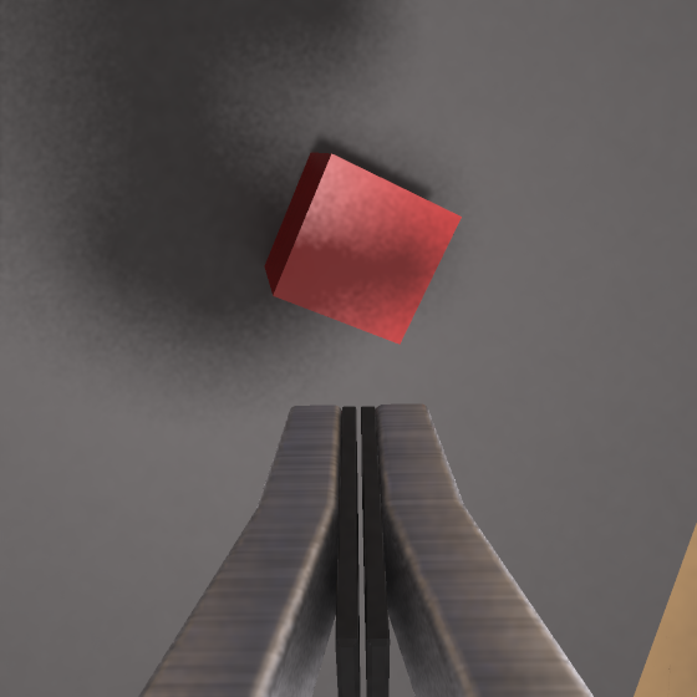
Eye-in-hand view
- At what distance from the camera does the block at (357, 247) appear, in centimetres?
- Roughly 19.2 cm
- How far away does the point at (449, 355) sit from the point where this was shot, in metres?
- Roughly 0.271 m
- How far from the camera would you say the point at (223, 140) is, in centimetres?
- Roughly 21.8 cm
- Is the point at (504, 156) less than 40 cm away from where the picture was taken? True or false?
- True
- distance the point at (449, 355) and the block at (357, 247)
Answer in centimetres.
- Roughly 10.0 cm
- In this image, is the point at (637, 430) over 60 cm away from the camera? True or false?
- False
